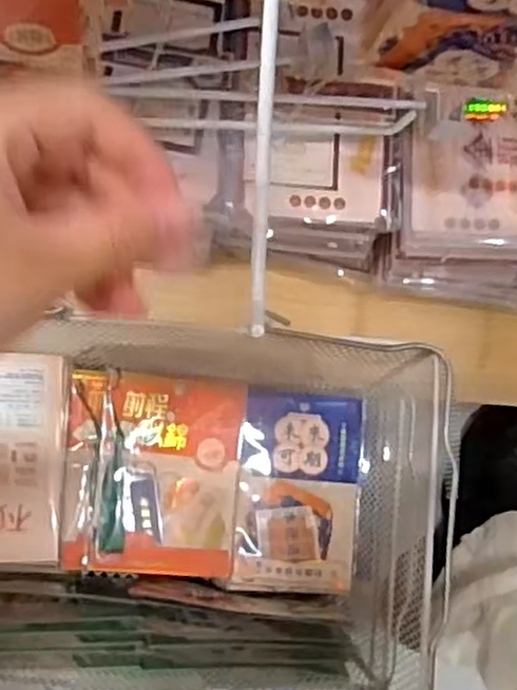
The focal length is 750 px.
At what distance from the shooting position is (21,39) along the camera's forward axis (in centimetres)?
32.7

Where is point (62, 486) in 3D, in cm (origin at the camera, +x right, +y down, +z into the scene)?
(-13.3, 9.8, 50.5)

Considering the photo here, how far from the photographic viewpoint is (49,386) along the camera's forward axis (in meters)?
0.50

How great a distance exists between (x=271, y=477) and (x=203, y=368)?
95 mm

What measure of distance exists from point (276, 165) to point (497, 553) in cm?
33.8

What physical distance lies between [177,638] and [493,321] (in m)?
0.37

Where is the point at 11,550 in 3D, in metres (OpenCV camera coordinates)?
(-0.161, 0.134, 0.477)

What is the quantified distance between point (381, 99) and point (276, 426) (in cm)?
24.5

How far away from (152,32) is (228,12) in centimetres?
5.6

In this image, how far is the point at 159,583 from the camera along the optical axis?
0.51 metres

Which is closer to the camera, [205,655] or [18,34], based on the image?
[18,34]

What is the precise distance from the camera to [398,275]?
59.7 cm

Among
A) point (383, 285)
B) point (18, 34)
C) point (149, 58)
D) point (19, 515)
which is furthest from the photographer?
point (383, 285)

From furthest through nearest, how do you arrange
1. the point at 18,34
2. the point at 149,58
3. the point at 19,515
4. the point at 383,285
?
the point at 383,285
the point at 149,58
the point at 19,515
the point at 18,34

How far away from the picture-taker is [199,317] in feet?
2.01

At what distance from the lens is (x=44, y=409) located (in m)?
0.50

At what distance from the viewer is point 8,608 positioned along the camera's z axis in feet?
1.64

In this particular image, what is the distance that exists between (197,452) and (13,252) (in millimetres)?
339

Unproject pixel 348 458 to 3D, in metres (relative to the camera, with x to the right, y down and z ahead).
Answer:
(0.067, 0.086, 0.556)

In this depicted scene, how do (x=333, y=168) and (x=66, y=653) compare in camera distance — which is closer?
(x=66, y=653)

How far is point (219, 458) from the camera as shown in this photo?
53.4cm

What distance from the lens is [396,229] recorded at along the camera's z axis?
0.56 m
